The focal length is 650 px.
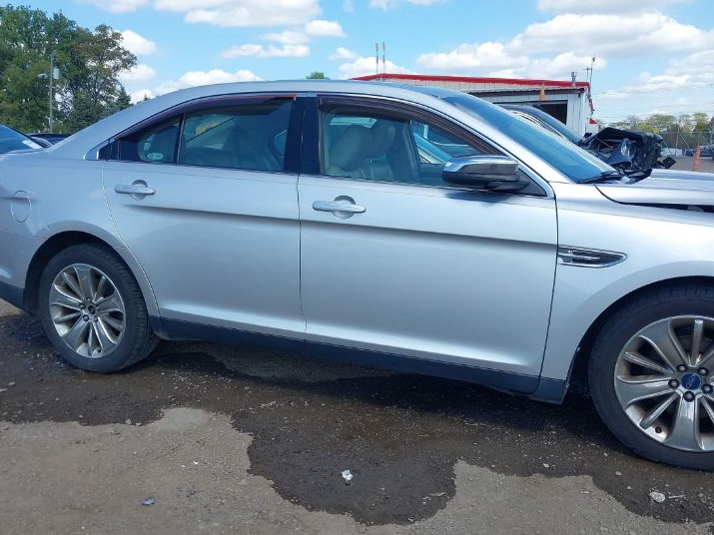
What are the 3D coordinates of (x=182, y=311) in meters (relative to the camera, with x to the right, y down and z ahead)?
(-1.02, 0.26, 3.77)

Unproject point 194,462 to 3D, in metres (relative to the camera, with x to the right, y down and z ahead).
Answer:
(-0.77, 0.92, 3.05)

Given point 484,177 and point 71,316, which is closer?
point 484,177

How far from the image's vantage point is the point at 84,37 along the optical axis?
230 ft

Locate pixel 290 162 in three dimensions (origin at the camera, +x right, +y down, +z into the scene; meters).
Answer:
(-0.36, -0.57, 3.49)

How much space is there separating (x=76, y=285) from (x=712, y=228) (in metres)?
3.46

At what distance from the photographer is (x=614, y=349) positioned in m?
3.00

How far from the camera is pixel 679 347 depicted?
2.93m

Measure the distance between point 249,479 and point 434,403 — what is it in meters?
1.24

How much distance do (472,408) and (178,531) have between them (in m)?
1.78

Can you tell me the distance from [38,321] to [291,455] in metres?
2.96

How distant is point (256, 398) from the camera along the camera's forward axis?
3767 millimetres

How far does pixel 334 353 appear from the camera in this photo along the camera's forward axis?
350cm

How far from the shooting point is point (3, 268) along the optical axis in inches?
163

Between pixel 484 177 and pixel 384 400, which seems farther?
pixel 384 400

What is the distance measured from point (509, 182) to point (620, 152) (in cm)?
256

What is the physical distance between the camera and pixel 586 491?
9.46 ft

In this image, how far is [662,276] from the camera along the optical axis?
2865mm

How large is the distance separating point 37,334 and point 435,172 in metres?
3.30

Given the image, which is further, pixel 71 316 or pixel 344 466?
pixel 71 316

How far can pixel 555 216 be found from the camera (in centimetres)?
301
